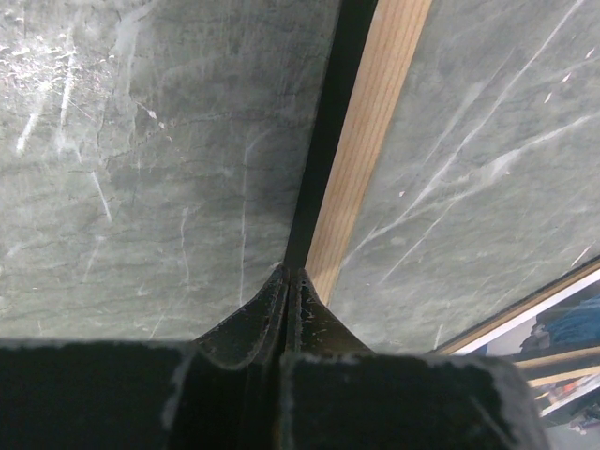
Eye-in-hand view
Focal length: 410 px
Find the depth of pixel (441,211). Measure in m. 0.184 m
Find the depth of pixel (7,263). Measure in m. 0.142 m
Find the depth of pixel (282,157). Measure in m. 0.143 m
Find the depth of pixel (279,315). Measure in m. 0.096 m
